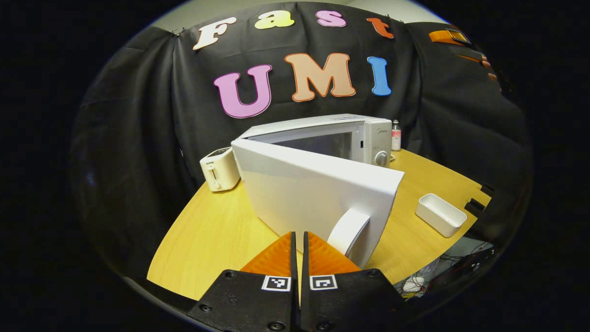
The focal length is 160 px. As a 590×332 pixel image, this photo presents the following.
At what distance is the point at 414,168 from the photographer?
1.720 feet

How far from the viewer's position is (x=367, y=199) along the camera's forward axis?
12.0 cm

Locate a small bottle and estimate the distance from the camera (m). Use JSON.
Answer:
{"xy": [395, 135], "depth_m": 0.671}

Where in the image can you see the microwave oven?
[328, 138]

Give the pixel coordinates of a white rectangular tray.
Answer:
[441, 214]

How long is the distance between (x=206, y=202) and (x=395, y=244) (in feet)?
1.991

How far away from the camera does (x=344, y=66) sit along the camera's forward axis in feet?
2.107

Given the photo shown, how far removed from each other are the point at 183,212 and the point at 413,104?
140.2 centimetres

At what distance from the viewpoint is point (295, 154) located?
191 mm

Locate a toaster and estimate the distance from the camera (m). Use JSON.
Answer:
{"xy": [219, 169], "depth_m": 0.556}

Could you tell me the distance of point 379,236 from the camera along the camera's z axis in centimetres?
12.2

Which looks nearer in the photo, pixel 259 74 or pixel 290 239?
pixel 290 239

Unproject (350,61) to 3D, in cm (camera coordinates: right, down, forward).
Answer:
(29.9, -64.7, 63.1)

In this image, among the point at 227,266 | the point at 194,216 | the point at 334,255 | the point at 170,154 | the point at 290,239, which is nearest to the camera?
the point at 334,255

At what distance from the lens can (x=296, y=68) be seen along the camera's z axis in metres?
0.633

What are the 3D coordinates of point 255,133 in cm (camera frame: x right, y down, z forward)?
(-9.7, -9.1, 36.9)

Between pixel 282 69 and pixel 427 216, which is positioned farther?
pixel 282 69

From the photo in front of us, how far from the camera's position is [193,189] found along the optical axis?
0.779m

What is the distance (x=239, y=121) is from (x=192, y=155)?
0.350 m

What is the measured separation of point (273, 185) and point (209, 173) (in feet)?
1.434

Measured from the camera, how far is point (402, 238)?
0.251m

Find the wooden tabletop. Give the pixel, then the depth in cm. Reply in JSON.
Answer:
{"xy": [206, 237], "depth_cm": 33.0}
